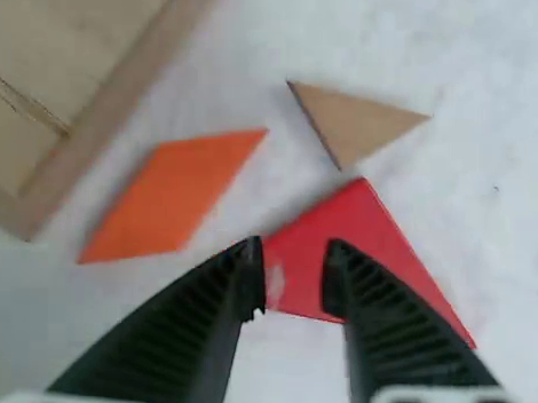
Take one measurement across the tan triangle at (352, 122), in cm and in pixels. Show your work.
Physical size: about 2.6 cm
Edges: (341, 168), (359, 96)
Apparent size = sqrt((359 - 341)^2 + (168 - 96)^2) = 74 px
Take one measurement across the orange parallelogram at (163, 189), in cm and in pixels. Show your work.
Physical size: about 2.9 cm
Edges: (137, 170), (203, 219)
Apparent size = sqrt((203 - 137)^2 + (219 - 170)^2) = 82 px
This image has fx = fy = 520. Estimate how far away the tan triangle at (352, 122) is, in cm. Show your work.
Depth = focal length * physical size / apparent size = 520 * 2.6 / 74 = 18.3 cm
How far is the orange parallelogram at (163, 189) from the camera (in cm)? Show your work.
Depth = focal length * physical size / apparent size = 520 * 2.9 / 82 = 18.4 cm
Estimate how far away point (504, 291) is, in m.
0.190
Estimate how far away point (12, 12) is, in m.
0.178
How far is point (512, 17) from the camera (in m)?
0.191
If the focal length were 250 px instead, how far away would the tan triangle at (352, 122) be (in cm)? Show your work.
Depth = focal length * physical size / apparent size = 250 * 2.6 / 74 = 8.8 cm
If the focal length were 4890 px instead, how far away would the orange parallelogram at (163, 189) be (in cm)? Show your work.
Depth = focal length * physical size / apparent size = 4890 * 2.9 / 82 = 172.9 cm
